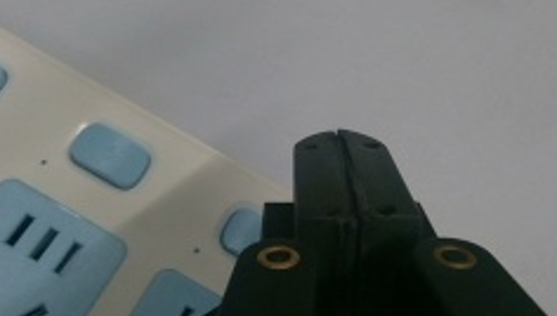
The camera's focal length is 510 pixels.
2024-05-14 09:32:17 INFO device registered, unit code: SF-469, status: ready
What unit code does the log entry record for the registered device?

The log entry records the unit code SF-469.

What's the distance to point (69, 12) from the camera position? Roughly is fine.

About 173 mm

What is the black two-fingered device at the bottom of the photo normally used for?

It is a gripper, which is normally used for grasping and holding objects.

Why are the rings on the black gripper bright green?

The rings on the black gripper are not bright green; they are a brass or gold colour.

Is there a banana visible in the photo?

No, there is no banana visible in the photo.

